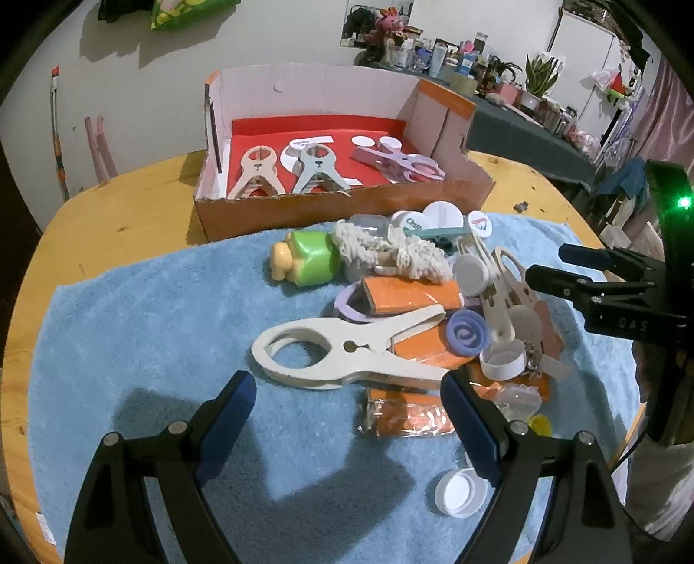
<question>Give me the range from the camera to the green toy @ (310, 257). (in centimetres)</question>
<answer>16.0 centimetres.</answer>
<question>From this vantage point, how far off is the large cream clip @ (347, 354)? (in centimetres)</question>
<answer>13.4 centimetres.</answer>
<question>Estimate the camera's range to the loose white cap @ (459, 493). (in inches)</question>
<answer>4.6 inches.</answer>
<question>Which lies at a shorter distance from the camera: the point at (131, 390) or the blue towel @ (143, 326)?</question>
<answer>The point at (131, 390).</answer>
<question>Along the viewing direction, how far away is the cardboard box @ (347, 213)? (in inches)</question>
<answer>8.0 inches.</answer>
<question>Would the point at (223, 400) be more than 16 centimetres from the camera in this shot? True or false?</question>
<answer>False.</answer>
